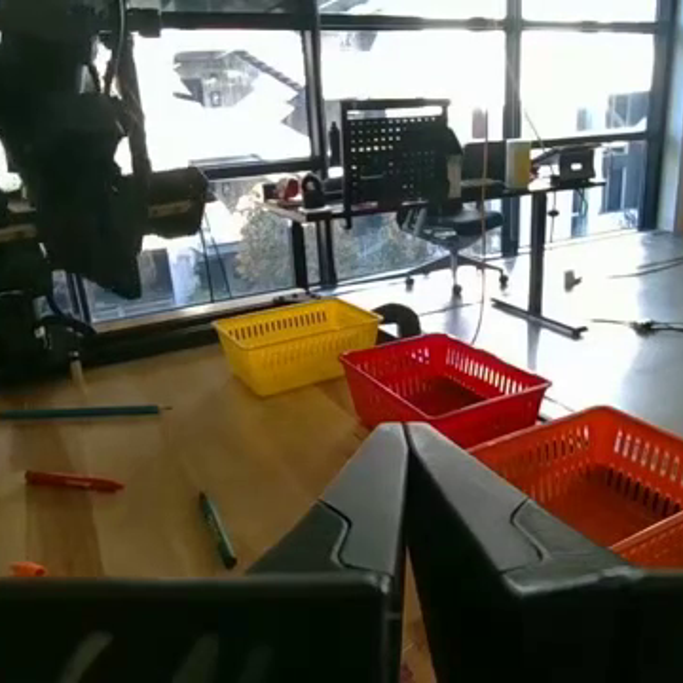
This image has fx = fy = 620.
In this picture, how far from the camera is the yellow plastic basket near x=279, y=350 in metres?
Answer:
0.587 metres
